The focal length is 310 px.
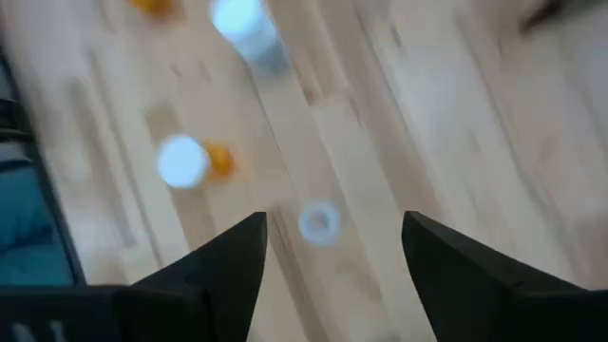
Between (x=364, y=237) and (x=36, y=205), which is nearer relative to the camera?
(x=364, y=237)

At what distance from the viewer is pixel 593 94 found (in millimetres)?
263

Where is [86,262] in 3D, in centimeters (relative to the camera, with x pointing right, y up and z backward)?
(-26.0, -10.6, -36.2)

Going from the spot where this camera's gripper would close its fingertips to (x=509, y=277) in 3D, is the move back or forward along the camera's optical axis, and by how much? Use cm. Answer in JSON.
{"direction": "back", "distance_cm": 4.8}

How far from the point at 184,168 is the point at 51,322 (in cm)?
24.1

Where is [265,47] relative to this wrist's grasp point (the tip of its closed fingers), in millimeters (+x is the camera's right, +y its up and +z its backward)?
(-45, 123, -148)

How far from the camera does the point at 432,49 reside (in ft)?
0.943

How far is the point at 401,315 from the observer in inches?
11.64

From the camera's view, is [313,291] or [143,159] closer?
[313,291]

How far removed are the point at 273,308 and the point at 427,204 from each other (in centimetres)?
18.8

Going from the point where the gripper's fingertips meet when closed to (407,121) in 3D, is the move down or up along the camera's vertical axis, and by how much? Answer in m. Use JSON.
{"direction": "up", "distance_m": 0.068}

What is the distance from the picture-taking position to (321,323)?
0.310m

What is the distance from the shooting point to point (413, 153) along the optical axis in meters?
0.292

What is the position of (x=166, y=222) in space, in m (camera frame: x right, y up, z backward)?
(-0.155, -0.055, -0.341)

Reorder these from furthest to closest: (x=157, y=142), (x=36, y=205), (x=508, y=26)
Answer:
(x=36, y=205)
(x=157, y=142)
(x=508, y=26)

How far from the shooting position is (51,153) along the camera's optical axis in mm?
369

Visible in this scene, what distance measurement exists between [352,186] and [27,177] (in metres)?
0.395

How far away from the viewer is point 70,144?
0.364 metres

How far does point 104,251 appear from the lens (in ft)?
1.171

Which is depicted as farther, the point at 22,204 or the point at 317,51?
the point at 22,204

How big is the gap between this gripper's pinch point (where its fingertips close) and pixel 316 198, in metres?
0.201

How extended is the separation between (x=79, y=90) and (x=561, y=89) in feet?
1.648

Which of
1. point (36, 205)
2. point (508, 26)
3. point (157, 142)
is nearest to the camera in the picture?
point (508, 26)

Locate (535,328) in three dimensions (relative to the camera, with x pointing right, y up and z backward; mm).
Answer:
(39, -26, -52)

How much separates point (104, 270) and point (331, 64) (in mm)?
345

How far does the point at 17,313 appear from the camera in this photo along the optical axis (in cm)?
3.5

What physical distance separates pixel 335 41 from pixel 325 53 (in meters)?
0.016
